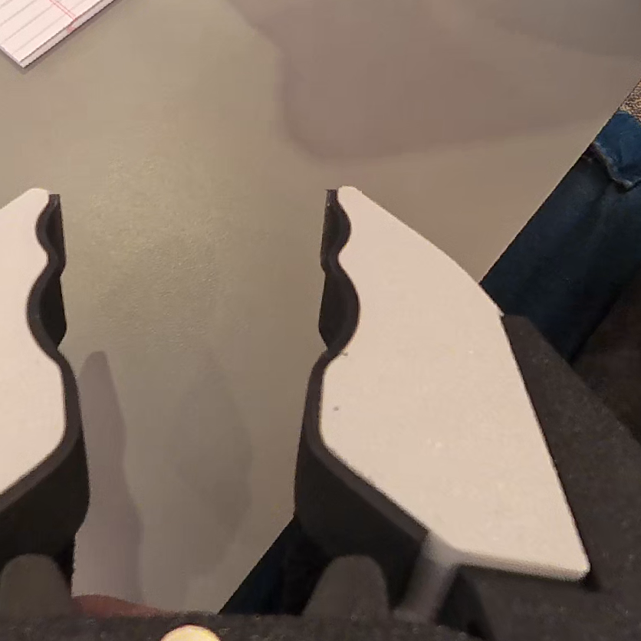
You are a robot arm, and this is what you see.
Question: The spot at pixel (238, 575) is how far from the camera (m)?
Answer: Approx. 0.166 meters.

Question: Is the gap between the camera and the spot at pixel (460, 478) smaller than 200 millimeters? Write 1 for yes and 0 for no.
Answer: 1

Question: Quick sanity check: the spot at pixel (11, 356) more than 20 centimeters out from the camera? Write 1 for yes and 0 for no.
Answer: 0

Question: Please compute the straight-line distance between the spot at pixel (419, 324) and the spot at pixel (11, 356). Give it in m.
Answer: Approx. 0.057 meters.

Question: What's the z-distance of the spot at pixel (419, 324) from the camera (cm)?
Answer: Approx. 9.4 centimeters.

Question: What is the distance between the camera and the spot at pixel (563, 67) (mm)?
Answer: Approx. 230 millimeters.

